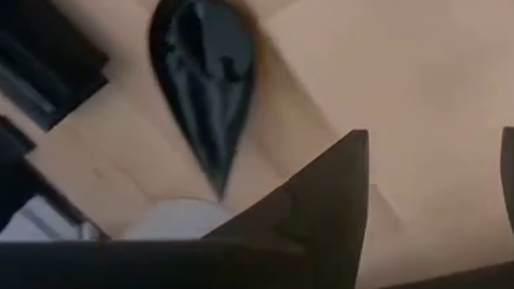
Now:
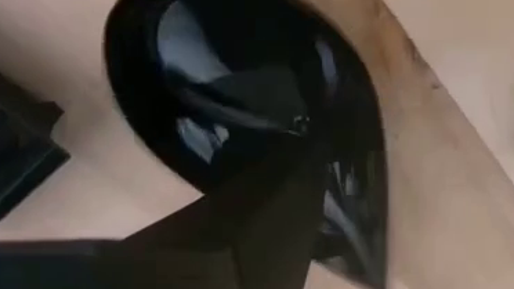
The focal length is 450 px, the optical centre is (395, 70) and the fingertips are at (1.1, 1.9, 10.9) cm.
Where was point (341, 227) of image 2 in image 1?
[215, 126]
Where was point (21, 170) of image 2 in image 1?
[84, 86]
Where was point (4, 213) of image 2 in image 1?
[72, 109]
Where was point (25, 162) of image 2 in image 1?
[87, 82]
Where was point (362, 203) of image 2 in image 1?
[232, 110]
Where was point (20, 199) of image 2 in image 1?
[80, 103]
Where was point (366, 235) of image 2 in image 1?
[228, 132]
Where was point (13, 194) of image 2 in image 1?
[79, 98]
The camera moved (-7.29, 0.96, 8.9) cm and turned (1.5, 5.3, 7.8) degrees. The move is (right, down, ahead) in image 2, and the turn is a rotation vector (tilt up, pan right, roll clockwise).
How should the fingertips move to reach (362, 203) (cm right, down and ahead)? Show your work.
Same point in image 1: (232, 110)
Lens distortion: small
Corrected for the turn = (232, 110) rotated by (-1.5, -5.3, -7.8) degrees = (191, 149)
Parallax in x = 191 − 362 = -171 px
Pixels from centre = 191 − 395 = -204 px
Depth = (focal length × move right − pixels from centre × move ahead) ÷ parallax = (450 × (-7.29) − (-204) × 8.9) ÷ (-171) = (-3280.5 − (-1815.6)) ÷ (-171) = -1464.9 ÷ (-171) = 8.6 cm
Right of the camera = (x − centre x) × depth ÷ focal length = (362 − 395) × 8.6 ÷ 450 = -0.6 cm
Down from the camera = (y − centre y) × depth ÷ focal length = (203 − 70) × 8.6 ÷ 450 = 2.5 cm
Offset = (right, down, depth) − fingertips = (-0.6, 2.5, 8.6) − (1.1, 1.9, 10.9) = (-1.7, 0.6, -2.3) cm
Between the fingers? yes
